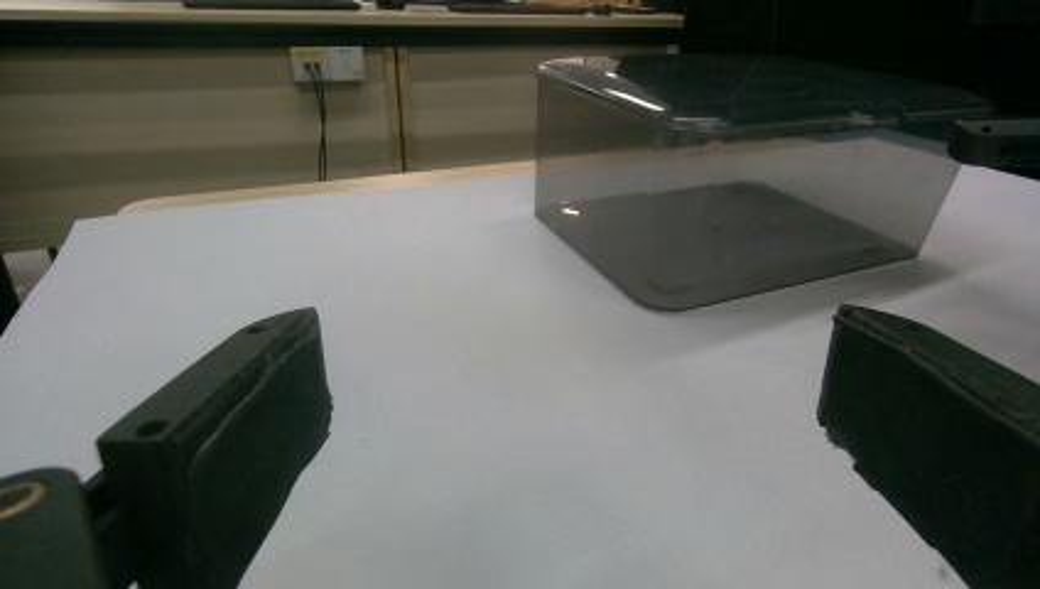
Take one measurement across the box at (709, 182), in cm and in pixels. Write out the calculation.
True size ≈ 25.2 cm
Edges: (538, 180), (948, 187)
Size in the image = √((948 - 538)² + (187 - 180)²) = 410 px
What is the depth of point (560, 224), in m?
0.355
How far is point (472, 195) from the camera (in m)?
0.423
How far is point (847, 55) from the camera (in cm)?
133.4
